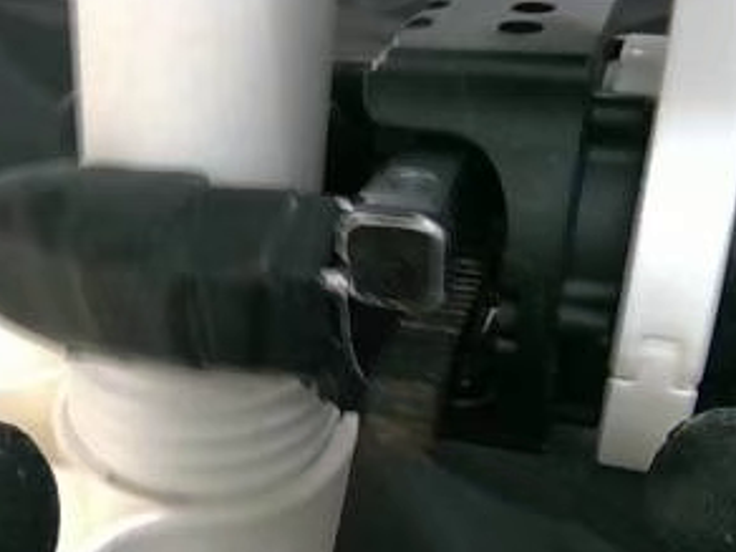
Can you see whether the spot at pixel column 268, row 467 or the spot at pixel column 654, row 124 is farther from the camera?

spot at pixel column 268, row 467

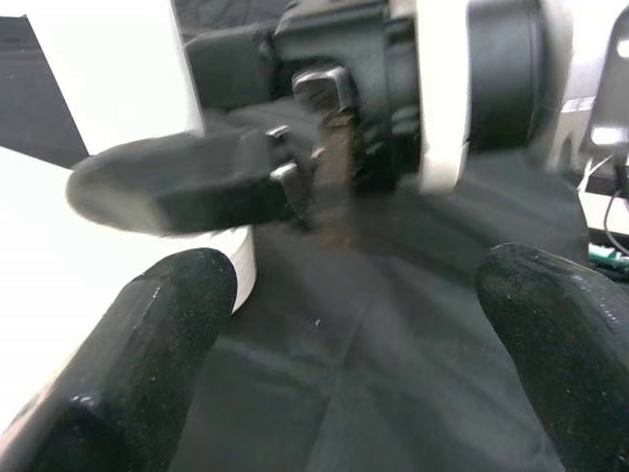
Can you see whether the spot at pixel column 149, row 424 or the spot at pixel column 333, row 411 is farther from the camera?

spot at pixel column 333, row 411

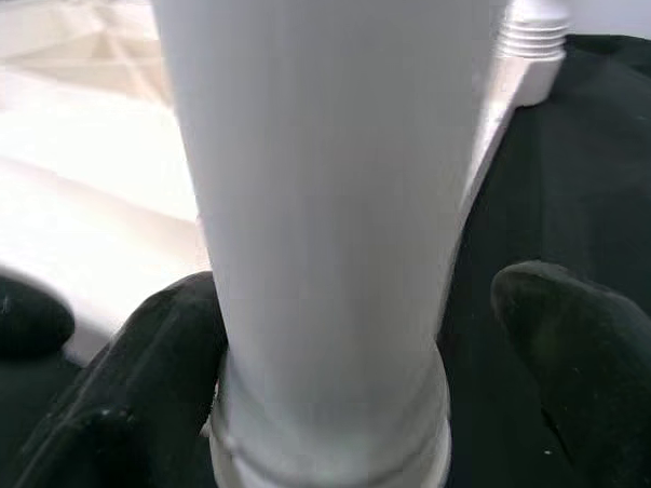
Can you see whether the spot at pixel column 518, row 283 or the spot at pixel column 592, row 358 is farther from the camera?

spot at pixel column 518, row 283

